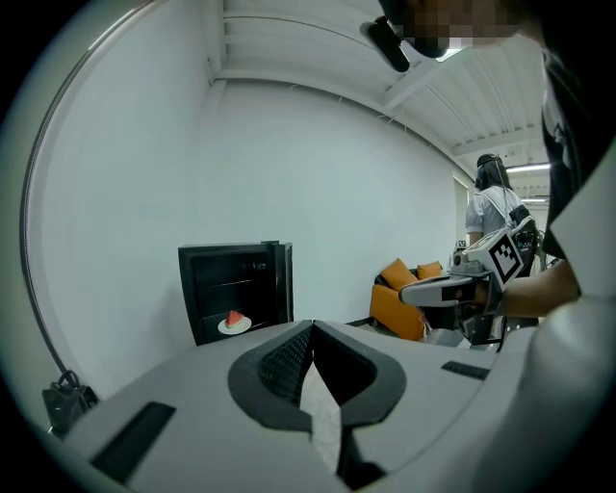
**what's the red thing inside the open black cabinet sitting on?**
it's sitting on a white plate.

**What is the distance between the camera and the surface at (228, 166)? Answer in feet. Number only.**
3.4

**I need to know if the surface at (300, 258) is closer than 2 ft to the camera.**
Nope.

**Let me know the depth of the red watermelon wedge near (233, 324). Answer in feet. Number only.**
1.9

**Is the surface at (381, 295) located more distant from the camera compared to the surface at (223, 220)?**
Yep.

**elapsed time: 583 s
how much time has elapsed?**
583 seconds

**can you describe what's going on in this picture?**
a fisheye view from a gripper looks toward a pale wall, with an open black box-like cabinet holding a white plate with something red on it. on the right, someone close to the camera is holding a gripper-like device with a black and white marker on it. another person with dark hair stands further back, near some orange seating.

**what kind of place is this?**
an indoor room with white walls

